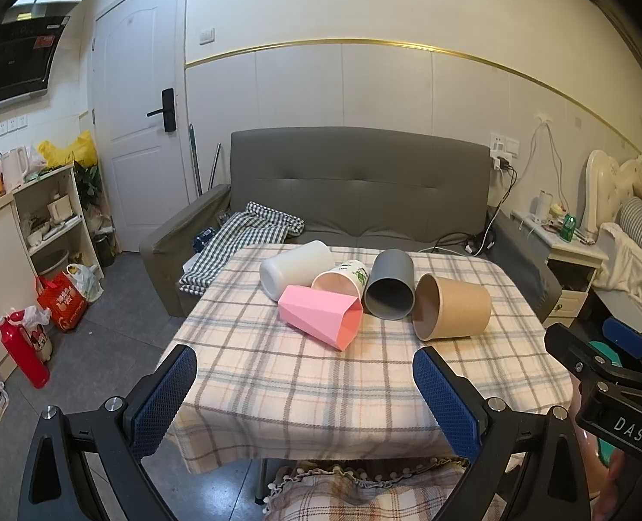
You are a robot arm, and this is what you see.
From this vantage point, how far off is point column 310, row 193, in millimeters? ~1090 millimeters
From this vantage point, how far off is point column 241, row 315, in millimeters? ~366 millimeters
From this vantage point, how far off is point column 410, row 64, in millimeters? ~870 millimeters
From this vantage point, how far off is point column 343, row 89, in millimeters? ~979 millimeters
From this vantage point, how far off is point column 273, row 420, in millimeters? ~227 millimeters
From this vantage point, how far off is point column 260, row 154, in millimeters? ~1077 millimeters
